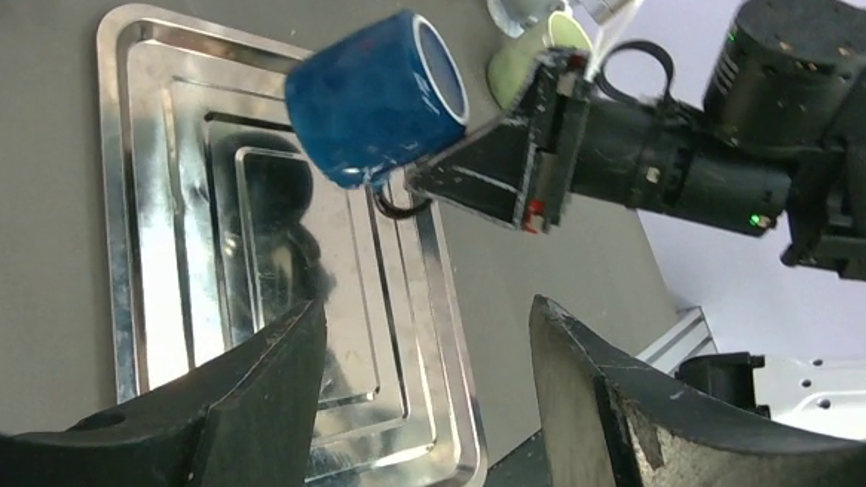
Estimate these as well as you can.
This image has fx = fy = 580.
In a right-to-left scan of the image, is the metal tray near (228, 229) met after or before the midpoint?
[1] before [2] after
2

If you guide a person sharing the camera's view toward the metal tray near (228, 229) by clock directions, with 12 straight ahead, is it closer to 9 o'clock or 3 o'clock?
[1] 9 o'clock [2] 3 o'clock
1

